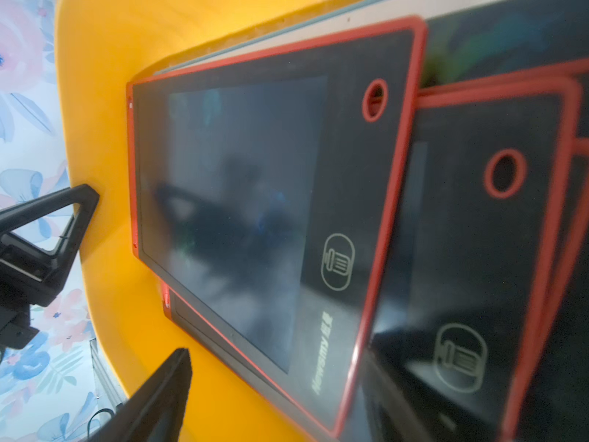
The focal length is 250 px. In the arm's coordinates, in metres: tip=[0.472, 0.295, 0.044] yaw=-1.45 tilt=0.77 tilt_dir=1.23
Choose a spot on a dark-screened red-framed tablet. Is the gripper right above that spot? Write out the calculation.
Dark-screened red-framed tablet: at (270, 135)
Going straight down, the gripper lands at: (306, 341)
Error right in the picture ≈ -0.021 m
Error up in the picture ≈ 0.082 m
Picture right, in the arm's axes = (cos(yaw), sin(yaw)) = (cos(-1.45), sin(-1.45)) = (0.121, -0.993)
Picture up, in the arm's axes = (-sin(yaw), cos(yaw)) = (0.993, 0.121)
Move = error right × picture right + error up × picture up = -0.021 × (0.121, -0.993) + 0.082 × (0.993, 0.121) = (0.079, 0.031) m
Goal = tip + move = (0.472, 0.295) + (0.079, 0.031) = (0.551, 0.326) m
Distance to move = √(0.079² + 0.031²) = 0.085 m
Lined up (within 0.02 m)? 0.085 ≥ 0.02, so no
